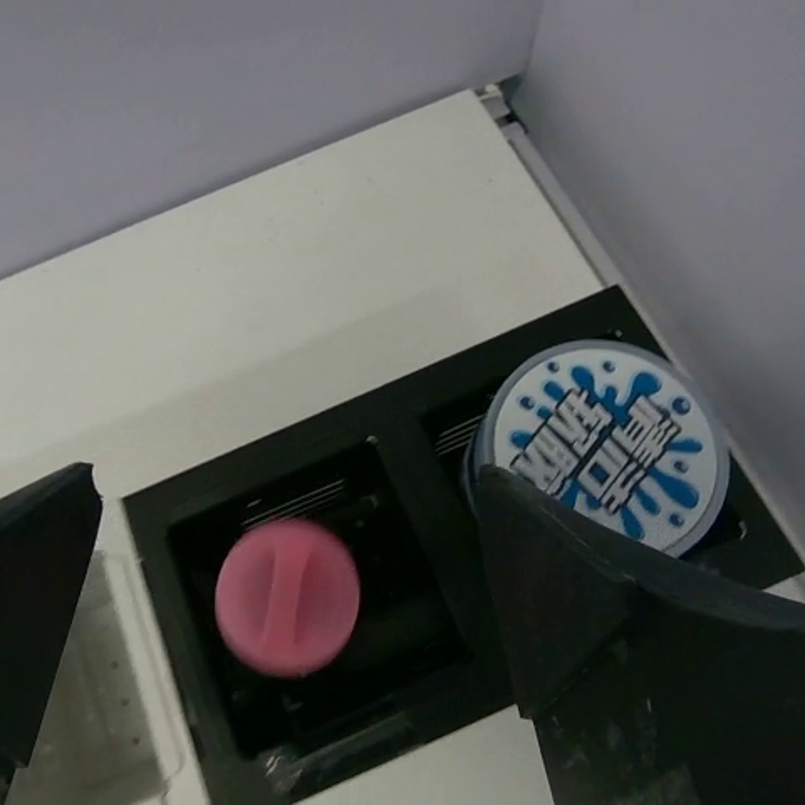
Question: Check whether the pink cap at column 285, row 604 sits less than 0.08 metres away from the jaw tips.
(1) Yes (2) No
Answer: (1) Yes

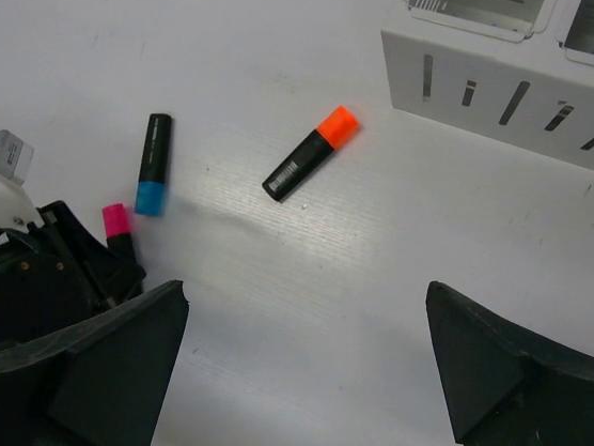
Question: Check whether the pink cap at column 115, row 216 sits less than 0.2 metres away from the jaw tips.
(1) Yes (2) No
Answer: (2) No

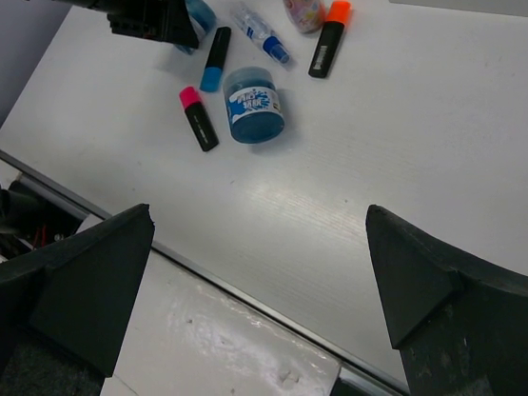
Question: Check whether the orange highlighter at column 337, row 19 sits less than 0.2 metres away from the jaw tips.
(1) Yes (2) No
Answer: (2) No

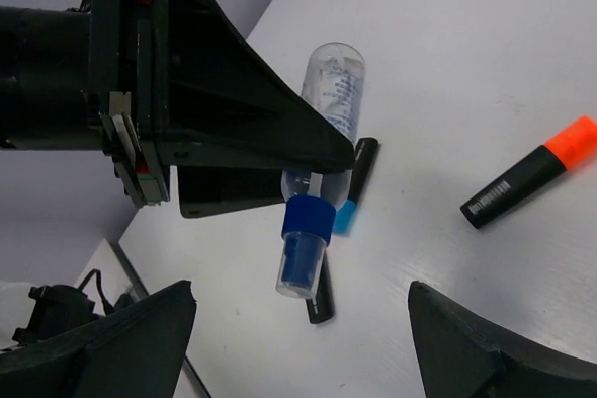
Question: Check whether the bottle at column 332, row 88 sits less than 0.074 metres away from the jaw tips.
(1) No (2) Yes
Answer: (1) No

